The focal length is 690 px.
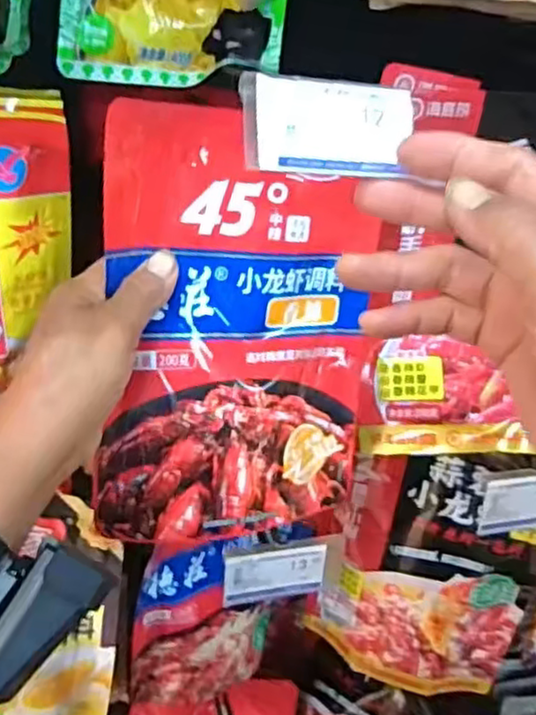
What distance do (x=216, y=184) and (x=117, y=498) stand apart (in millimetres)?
196

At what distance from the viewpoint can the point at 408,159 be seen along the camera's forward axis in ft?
0.96

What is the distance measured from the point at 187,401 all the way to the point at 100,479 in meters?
0.07

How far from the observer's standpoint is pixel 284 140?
29.1cm

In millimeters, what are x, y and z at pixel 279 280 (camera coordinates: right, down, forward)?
(6, -48, 426)

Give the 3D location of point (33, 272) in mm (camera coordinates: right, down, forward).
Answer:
(-141, -51, 404)

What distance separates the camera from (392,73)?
45.8 centimetres

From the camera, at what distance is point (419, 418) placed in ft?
1.66

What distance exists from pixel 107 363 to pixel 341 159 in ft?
0.49

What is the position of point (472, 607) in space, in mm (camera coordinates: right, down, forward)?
(172, 209, 605)

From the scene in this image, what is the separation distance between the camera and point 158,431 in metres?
0.41

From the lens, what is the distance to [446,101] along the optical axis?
1.431ft

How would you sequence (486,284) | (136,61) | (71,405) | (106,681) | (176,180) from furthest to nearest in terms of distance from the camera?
(106,681) > (136,61) > (176,180) > (71,405) > (486,284)

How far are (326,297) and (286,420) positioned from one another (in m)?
0.08

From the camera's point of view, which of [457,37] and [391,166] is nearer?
[391,166]

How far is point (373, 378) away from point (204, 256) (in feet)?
0.56

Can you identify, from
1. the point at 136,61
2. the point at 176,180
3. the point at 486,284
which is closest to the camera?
the point at 486,284

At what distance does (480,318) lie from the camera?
306mm

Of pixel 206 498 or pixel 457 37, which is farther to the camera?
pixel 457 37

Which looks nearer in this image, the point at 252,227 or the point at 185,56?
the point at 252,227

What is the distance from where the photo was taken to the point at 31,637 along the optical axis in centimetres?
31.3

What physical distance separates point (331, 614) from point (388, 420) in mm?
242

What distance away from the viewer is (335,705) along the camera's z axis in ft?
2.55
